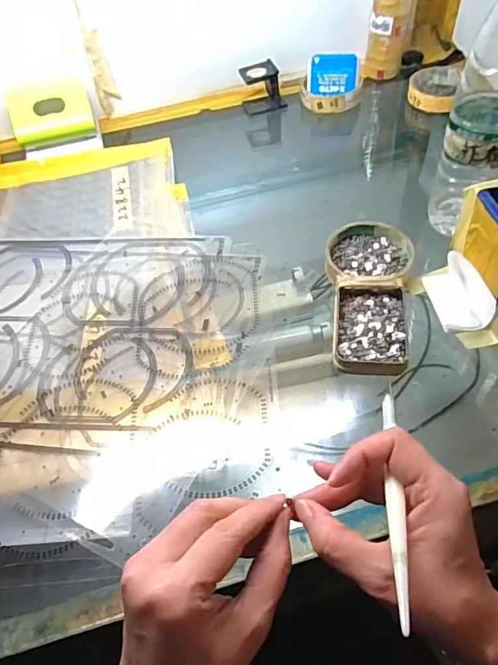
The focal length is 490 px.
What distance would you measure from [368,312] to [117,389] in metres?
0.229

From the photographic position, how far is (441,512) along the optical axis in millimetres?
232

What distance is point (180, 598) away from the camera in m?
0.205

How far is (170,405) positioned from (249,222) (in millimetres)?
517

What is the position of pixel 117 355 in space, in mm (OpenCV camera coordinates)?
(-115, 21, 431)

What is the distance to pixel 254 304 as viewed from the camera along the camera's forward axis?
448mm

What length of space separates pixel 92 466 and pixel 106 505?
0.109 feet

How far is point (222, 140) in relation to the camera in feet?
2.750

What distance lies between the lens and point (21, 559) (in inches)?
13.05

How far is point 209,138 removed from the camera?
2.737ft

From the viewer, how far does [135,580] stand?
218mm

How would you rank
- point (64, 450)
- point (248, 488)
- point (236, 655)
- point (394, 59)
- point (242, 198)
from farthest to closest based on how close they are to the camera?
point (242, 198)
point (394, 59)
point (64, 450)
point (248, 488)
point (236, 655)

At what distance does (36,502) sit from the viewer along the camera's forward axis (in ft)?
1.151

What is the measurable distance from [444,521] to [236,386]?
19.8 centimetres

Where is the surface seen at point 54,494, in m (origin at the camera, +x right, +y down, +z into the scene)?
(-0.142, 0.119, 0.352)

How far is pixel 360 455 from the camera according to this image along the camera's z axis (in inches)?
9.89

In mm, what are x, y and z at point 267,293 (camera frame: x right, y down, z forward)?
(26, -52, 674)

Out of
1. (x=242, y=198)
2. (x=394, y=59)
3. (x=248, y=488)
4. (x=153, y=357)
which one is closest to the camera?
(x=248, y=488)

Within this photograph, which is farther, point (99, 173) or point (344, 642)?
point (99, 173)

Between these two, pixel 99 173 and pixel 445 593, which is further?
pixel 99 173

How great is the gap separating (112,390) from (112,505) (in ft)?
0.325

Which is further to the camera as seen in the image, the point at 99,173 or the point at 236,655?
the point at 99,173

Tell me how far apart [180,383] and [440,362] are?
361 mm
